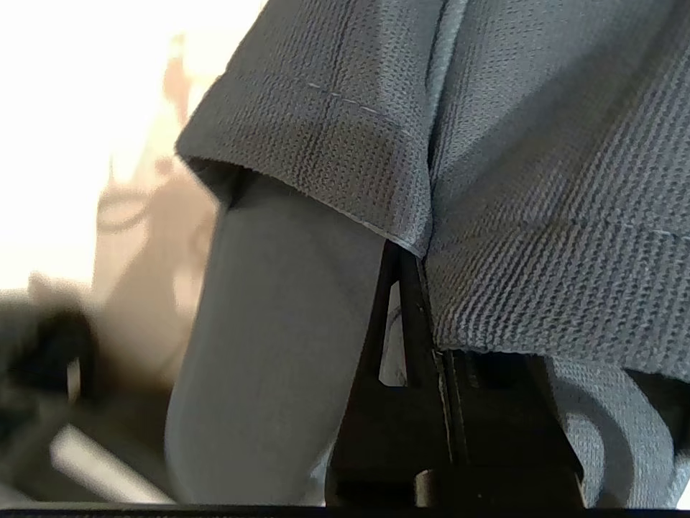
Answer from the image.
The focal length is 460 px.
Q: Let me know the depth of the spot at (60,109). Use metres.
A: Somewhere near 0.444 metres.
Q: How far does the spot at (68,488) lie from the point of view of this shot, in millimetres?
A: 318 millimetres.
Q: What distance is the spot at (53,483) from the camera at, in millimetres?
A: 316 millimetres.
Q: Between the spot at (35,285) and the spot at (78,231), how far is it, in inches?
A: Roughly 3.3 inches.
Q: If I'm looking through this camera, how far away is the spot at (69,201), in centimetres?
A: About 47.7 centimetres.
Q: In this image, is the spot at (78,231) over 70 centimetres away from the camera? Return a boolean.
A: False
